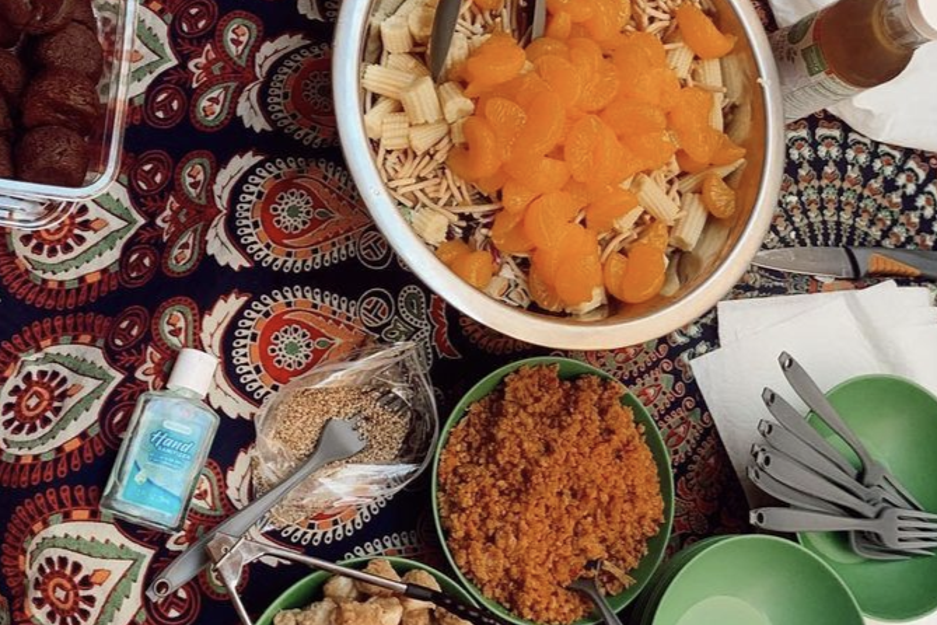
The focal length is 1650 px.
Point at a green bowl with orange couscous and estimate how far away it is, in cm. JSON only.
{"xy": [657, 460], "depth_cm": 94.6}
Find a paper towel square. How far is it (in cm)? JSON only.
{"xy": [925, 355], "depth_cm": 104.1}
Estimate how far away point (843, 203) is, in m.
1.059
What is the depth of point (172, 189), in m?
0.977
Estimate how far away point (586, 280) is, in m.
0.884
